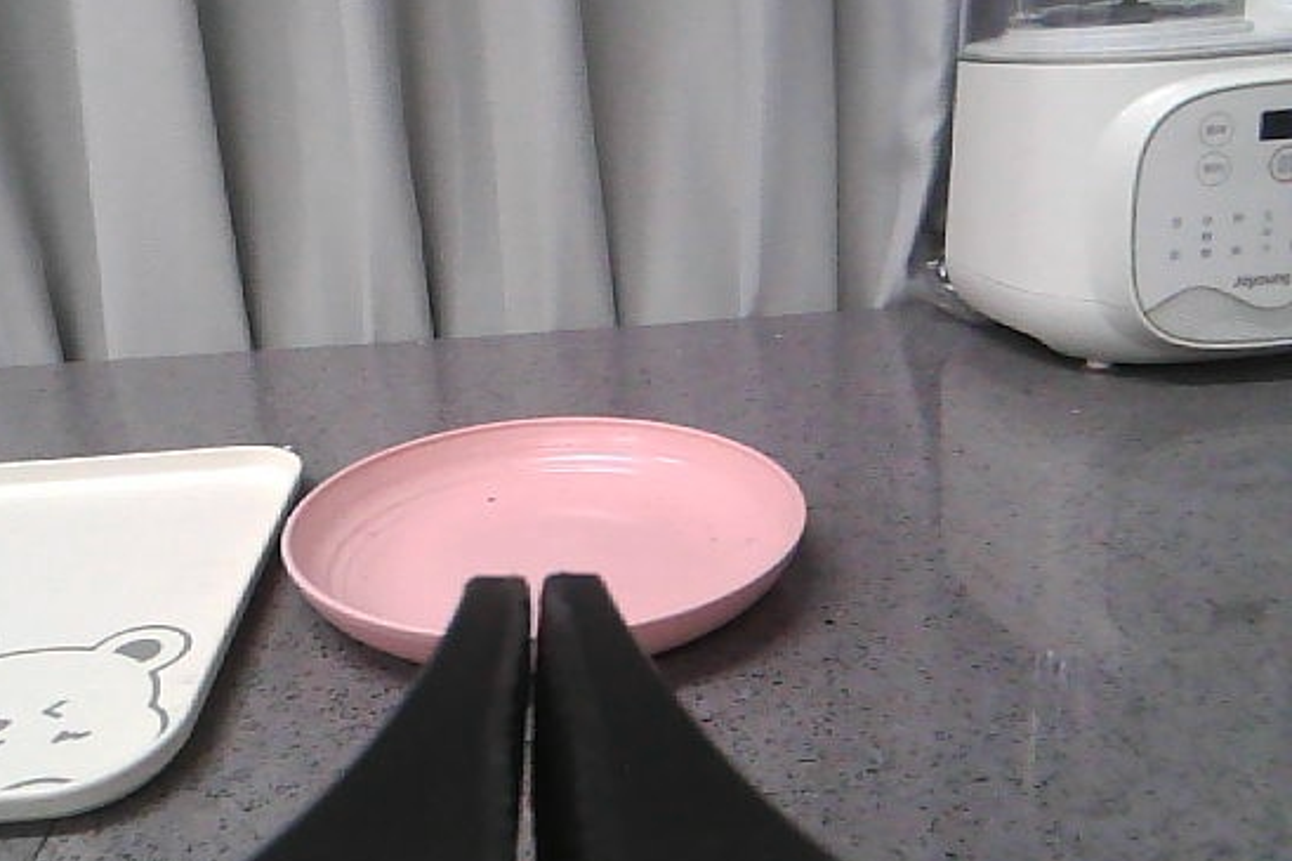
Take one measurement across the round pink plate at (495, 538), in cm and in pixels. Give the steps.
True size ≈ 19.4 cm
Opposite edges: (283, 545), (802, 529)
Apparent size = √((802 - 283)² + (545 - 529)²) = 519 px
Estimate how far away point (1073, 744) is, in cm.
34.0
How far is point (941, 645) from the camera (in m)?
0.40
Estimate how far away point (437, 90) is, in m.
0.80
